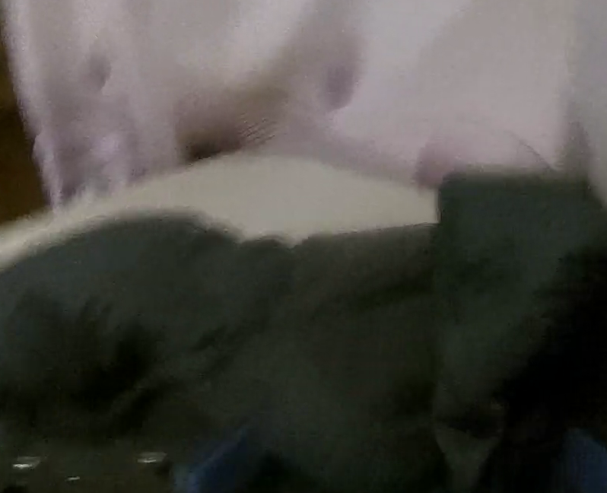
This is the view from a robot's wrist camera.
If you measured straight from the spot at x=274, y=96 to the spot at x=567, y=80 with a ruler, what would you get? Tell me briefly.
That's roughly 332 mm.
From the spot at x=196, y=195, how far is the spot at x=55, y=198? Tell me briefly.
Estimated: 611 mm.
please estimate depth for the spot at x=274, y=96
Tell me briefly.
Around 606 mm.
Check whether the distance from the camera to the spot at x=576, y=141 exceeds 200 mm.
Yes.
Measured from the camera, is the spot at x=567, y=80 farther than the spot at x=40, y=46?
No.
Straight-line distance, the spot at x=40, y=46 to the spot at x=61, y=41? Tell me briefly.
39 mm
